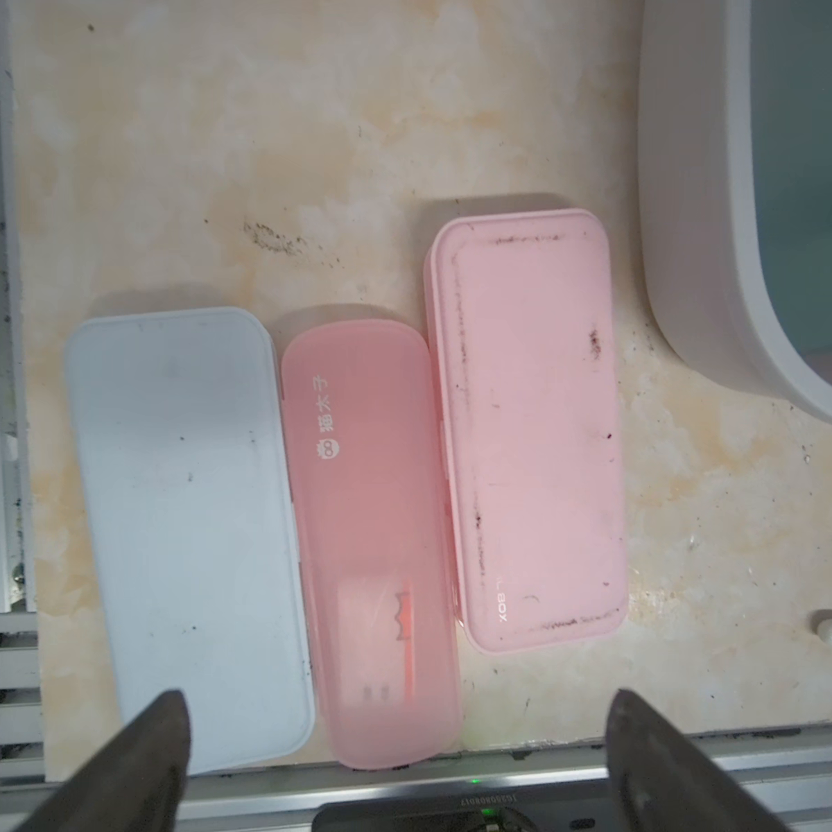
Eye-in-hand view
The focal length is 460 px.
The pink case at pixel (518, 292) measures 8.7 centimetres across.
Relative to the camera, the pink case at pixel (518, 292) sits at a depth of 22.1 centimetres.
